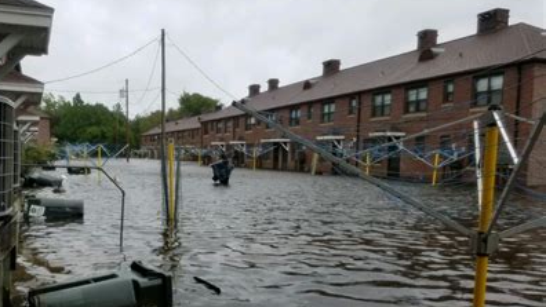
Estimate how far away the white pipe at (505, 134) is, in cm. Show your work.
Edges: (494, 110), (516, 164)
True size ~ 41.5 cm
Size in the image = sqrt((516 - 494)**2 + (164 - 110)**2) = 58 px
Focal length ~ 510 px
Distance from the camera = focal length * true size / size in the image = 510 * 41.5 / 58 = 364.9 cm
